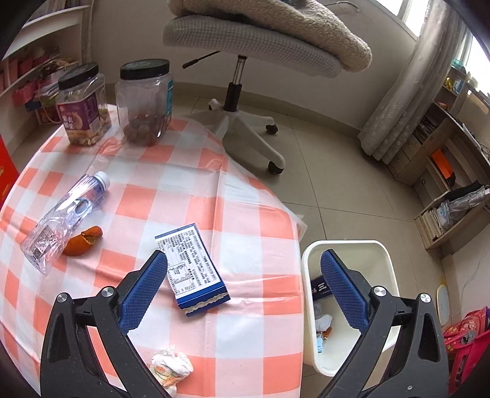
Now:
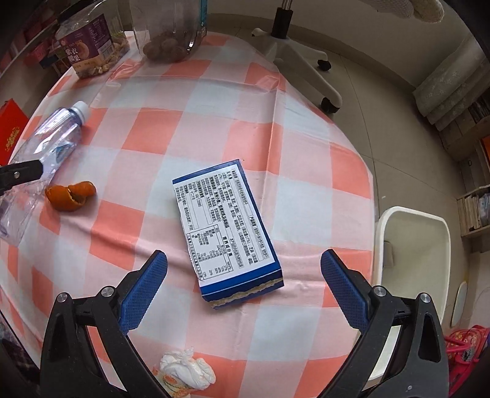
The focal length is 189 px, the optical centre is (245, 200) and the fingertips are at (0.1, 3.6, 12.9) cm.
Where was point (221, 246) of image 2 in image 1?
[187, 274]
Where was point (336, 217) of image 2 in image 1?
[265, 255]
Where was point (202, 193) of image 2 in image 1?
[173, 244]
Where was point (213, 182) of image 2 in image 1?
[180, 237]
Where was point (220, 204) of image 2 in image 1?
[185, 250]
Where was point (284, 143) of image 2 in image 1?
[225, 210]
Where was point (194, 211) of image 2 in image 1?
[170, 254]
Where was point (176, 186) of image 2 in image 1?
[157, 240]
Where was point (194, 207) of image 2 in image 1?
[169, 252]
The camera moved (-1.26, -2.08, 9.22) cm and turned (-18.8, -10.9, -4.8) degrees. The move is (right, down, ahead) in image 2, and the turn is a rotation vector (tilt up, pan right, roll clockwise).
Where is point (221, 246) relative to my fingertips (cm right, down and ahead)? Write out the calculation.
Same point in image 1: (187, 274)
Lens distortion: too large to triangulate
Depth by eye ≈ 12.6 cm
Right of the camera = (x − centre x) × depth / focal length = (221 − 245) × 12.6 / 189 = -1.6 cm
Down from the camera = (y − centre y) × depth / focal length = (246 − 200) × 12.6 / 189 = 3.1 cm
Offset = (right, down, depth) − fingertips = (-1.6, 3.1, 12.6) − (0.1, 3.6, 12.9) = (-1.7, -0.5, -0.3) cm
Between the fingers? yes
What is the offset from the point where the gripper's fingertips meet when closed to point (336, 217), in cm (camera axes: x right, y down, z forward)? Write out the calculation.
Same point in image 1: (265, 255)
Lens distortion: too large to triangulate
Depth by eye ≈ 16.5 cm
Right of the camera ≈ 8.7 cm
Down from the camera ≈ 1.7 cm
Offset = (right, down, depth) − fingertips = (8.7, 1.7, 16.5) − (0.1, 3.6, 12.9) = (8.6, -1.9, 3.6) cm
Between the fingers? no
